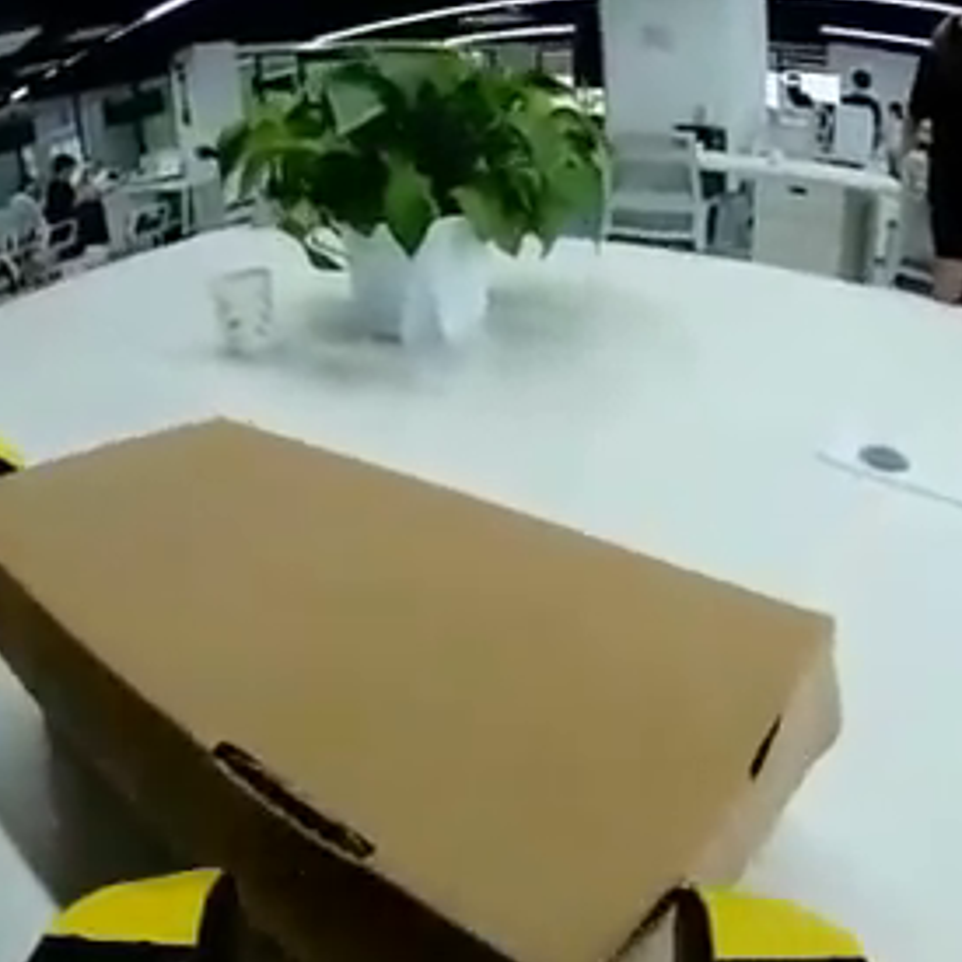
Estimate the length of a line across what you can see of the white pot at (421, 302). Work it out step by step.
Physical size ≈ 13.6 cm
Edges: (354, 294), (486, 275)
Size in pixels = √((486 − 354)² + (294 − 275)²) = 133 px
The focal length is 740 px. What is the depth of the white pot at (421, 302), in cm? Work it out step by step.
Depth = focal length × physical size ÷ size in pixels = 740 × 13.6 ÷ 133 = 75.7 cm
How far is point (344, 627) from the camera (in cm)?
15.2
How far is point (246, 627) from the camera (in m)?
0.15
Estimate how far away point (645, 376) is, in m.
0.62
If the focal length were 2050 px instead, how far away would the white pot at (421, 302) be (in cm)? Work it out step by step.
Depth = focal length × physical size ÷ size in pixels = 2050 × 13.6 ÷ 133 = 209.6 cm
